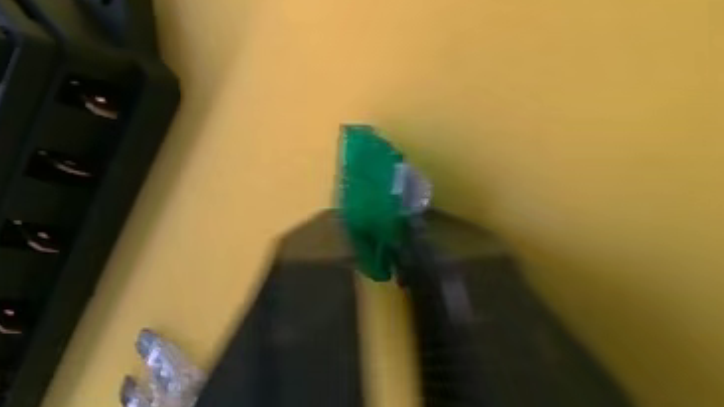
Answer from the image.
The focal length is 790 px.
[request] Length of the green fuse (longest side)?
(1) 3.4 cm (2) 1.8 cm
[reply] 2
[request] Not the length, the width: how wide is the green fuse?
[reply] 1.2 cm.
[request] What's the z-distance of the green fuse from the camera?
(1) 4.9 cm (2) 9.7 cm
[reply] 2
